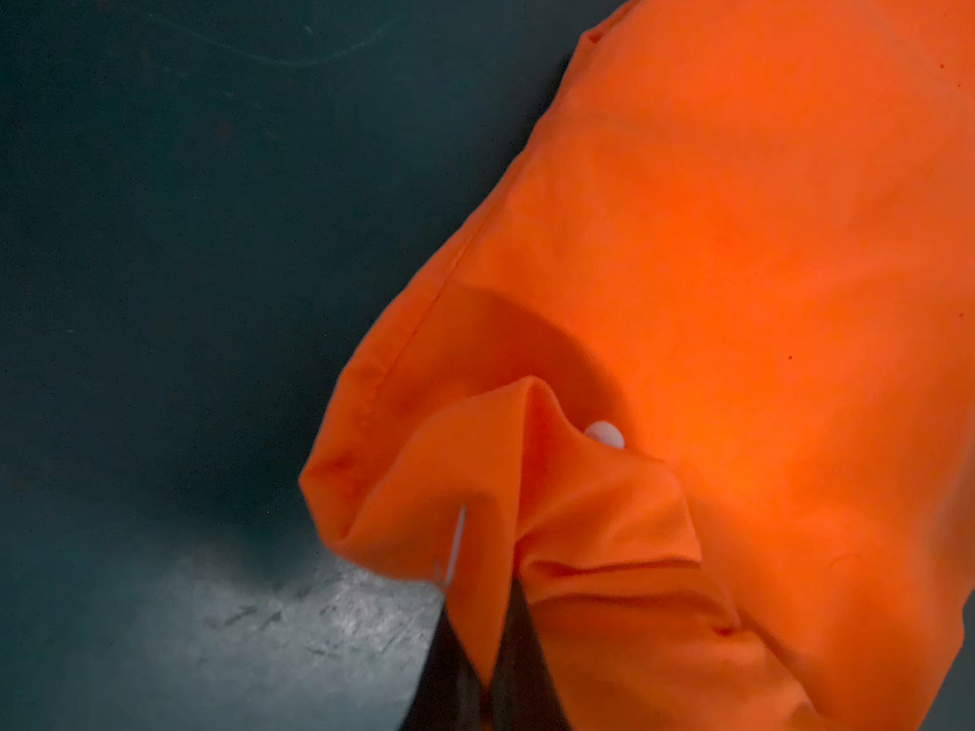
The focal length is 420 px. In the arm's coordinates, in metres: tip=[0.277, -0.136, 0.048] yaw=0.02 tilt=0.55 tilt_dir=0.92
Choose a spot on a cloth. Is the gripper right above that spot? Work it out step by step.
Cloth: at (765, 263)
Where the gripper would land: (444, 533)
Gap right in the picture: about 0.113 m
Gap up in the picture: about 0.082 m
Picture right, in the arm's axes = (cos(yaw), sin(yaw)) = (cos(0.02), sin(0.02)) = (1.000, 0.020)
Picture up, in the arm's axes = (-sin(yaw), cos(yaw)) = (-0.020, 1.000)
Move = gap right * picture right + gap up * picture up = 0.113 * (1.000, 0.020) + 0.082 * (-0.020, 1.000) = (0.111, 0.084) m
Goal = tip + move = (0.277, -0.136) + (0.111, 0.084) = (0.388, -0.052) m
Length of the move = sqrt(0.111^2 + 0.084^2) = 0.139 m
Lined up (within 0.02 m)? 0.139 >= 0.02, so no
